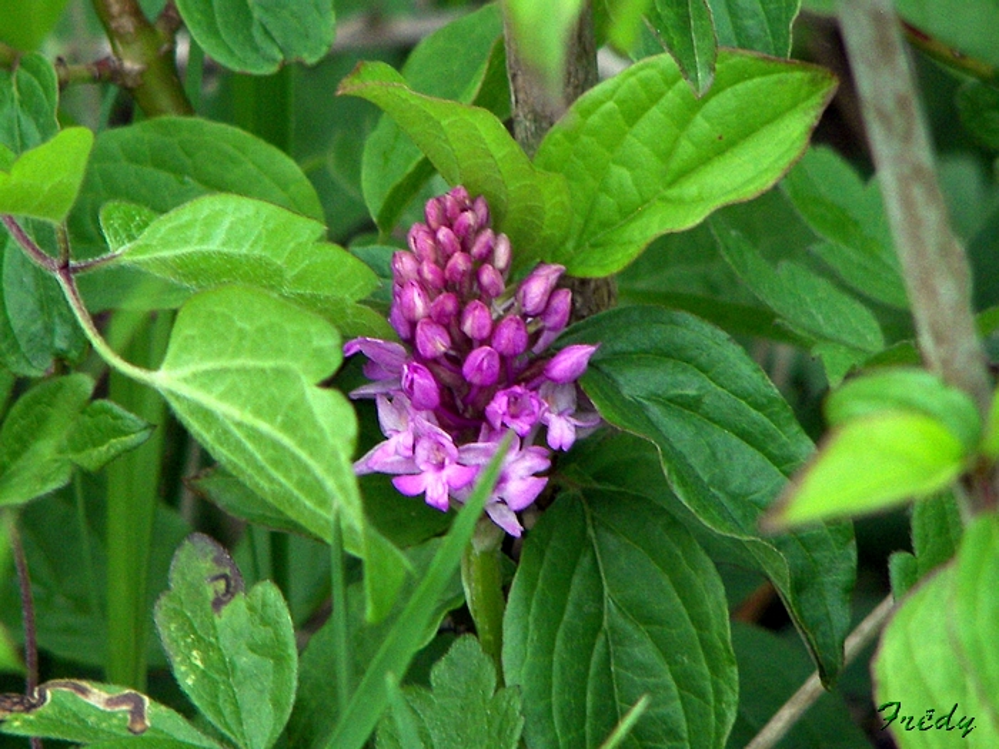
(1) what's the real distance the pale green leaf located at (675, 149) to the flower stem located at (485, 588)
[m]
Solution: Looks like 0.075 m.
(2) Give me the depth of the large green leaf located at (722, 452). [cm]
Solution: I'd estimate 25.8 cm.
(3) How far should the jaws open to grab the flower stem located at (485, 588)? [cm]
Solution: My estimate is 0.6 cm.
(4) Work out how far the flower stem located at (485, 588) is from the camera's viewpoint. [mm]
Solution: The camera is 271 mm from the flower stem located at (485, 588).
